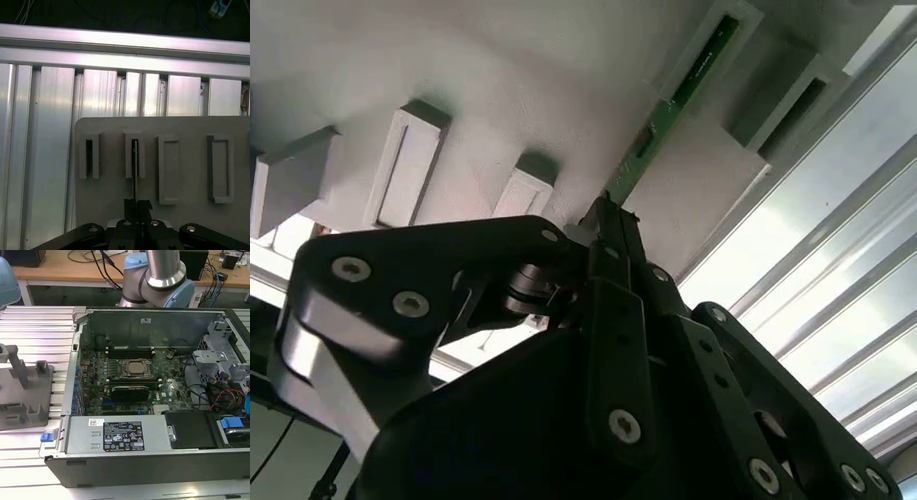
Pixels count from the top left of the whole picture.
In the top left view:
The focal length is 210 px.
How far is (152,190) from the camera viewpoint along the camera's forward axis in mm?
182

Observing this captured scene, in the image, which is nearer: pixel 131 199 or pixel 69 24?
pixel 131 199

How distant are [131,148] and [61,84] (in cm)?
8.9

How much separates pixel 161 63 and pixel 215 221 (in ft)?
0.503

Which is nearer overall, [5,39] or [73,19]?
[5,39]

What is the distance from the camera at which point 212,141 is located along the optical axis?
180 mm

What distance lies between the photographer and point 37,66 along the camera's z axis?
193mm

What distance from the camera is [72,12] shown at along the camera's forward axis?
103.3 cm

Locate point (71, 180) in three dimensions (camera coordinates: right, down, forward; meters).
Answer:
(-0.050, 0.051, 0.189)

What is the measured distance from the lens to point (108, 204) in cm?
18.1

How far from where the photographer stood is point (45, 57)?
192 millimetres

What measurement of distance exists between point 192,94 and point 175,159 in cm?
6.4

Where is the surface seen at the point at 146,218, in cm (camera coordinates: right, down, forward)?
(1.2, 5.5, 12.0)

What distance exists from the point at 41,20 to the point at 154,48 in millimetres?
1047

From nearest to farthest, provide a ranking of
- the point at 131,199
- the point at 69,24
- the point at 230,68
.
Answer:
1. the point at 131,199
2. the point at 230,68
3. the point at 69,24

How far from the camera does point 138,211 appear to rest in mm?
134

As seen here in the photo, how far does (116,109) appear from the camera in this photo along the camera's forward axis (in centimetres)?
19.5
